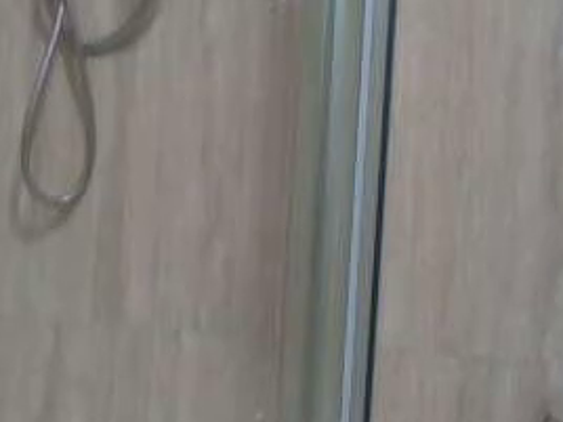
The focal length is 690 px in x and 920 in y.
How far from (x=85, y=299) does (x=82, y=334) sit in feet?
0.147

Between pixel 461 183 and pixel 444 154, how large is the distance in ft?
0.156

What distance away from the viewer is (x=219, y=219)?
113.8 cm

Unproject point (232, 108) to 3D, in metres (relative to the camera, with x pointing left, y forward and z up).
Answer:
(0.084, 1.143, 0.129)

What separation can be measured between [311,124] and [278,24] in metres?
0.150

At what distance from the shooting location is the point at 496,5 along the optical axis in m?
1.200

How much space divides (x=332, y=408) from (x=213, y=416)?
0.442 m

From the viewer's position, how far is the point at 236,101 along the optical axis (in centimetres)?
114.4

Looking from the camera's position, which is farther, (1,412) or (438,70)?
(438,70)

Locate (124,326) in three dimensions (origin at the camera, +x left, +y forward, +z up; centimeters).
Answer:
(26.1, 111.8, -14.4)

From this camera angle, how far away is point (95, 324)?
1.112 m

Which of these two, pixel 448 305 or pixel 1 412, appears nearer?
pixel 1 412

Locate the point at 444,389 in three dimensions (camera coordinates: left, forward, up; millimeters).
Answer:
(-278, 1192, -230)

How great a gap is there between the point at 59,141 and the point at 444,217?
655 millimetres

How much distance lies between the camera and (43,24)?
43.44 inches

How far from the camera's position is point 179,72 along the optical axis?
3.717 feet

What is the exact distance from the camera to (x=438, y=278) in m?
1.189

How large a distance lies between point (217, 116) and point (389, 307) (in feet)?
1.247

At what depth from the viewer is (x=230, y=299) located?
113.8 centimetres

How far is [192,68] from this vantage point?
1.136 metres
